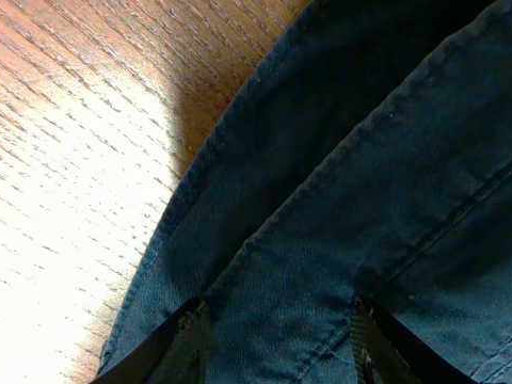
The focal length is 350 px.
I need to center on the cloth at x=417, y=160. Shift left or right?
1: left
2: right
2

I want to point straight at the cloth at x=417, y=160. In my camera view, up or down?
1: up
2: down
1

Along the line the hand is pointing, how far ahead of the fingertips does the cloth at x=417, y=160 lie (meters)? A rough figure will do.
0.03 m

